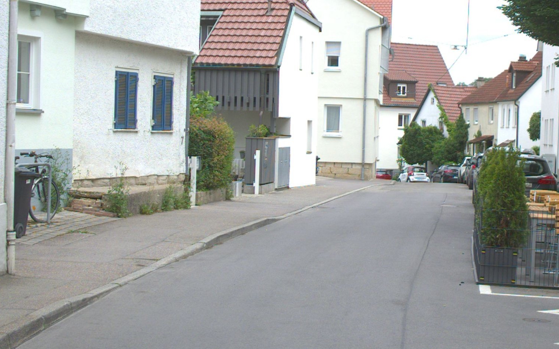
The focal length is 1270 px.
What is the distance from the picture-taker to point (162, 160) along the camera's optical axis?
2478 centimetres

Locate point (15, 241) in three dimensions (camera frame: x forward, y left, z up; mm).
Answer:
(12820, 2662, -670)

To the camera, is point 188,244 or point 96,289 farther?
point 188,244

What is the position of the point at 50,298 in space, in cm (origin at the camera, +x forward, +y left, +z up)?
(1151, 207, -111)

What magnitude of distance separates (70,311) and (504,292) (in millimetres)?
5243

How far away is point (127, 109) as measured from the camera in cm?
2334

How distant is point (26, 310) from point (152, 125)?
14.0 m

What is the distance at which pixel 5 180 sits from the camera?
12506 millimetres

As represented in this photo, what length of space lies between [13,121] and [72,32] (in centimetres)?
864

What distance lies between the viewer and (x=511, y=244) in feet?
46.0

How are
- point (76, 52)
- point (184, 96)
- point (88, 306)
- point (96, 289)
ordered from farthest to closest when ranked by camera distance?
point (184, 96), point (76, 52), point (96, 289), point (88, 306)

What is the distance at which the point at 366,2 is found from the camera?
58.6 meters

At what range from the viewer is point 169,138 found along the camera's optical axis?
82.0 feet

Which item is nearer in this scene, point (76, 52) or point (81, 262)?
point (81, 262)

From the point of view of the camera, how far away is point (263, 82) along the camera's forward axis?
38.9 m

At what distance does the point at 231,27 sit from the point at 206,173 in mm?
13251

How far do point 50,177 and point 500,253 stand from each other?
7.11 meters

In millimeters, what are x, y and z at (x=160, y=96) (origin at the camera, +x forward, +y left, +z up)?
(24571, 2310, 1505)

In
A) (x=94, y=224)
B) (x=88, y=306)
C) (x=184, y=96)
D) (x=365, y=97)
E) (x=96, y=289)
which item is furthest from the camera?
(x=365, y=97)

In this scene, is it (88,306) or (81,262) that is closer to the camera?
(88,306)

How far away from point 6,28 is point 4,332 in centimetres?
417

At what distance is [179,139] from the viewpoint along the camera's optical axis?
25.5 meters

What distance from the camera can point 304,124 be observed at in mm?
40974
